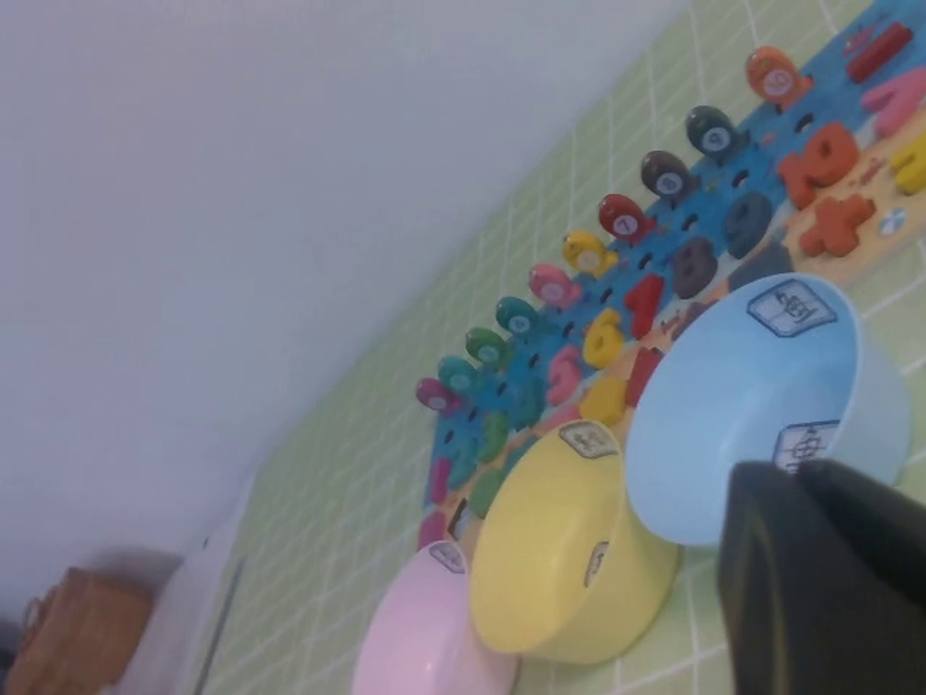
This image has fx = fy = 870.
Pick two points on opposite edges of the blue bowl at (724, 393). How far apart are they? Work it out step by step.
Physical size: about 11.6 cm
Edge pixels: (625, 452), (889, 358)
Apparent size = sqrt((889 - 625)^2 + (452 - 358)^2) = 280 px
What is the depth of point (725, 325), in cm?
39.3
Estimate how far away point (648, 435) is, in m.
0.398
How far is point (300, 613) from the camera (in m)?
0.823
